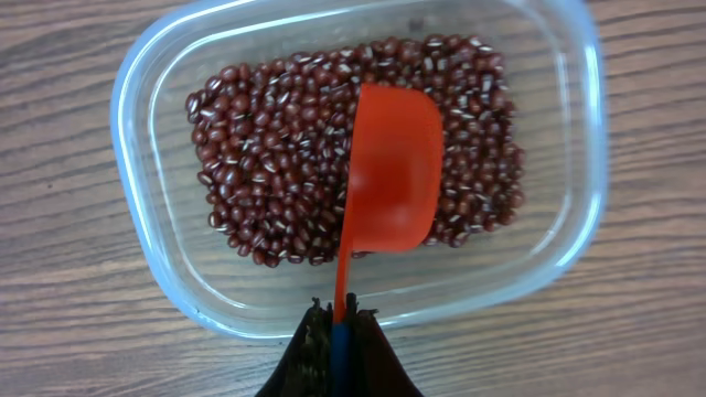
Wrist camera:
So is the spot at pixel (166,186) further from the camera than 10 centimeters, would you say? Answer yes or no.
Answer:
yes
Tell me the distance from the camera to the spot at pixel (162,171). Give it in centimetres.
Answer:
about 18.6 centimeters
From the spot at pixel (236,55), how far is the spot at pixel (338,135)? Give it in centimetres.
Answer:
about 7.1 centimeters
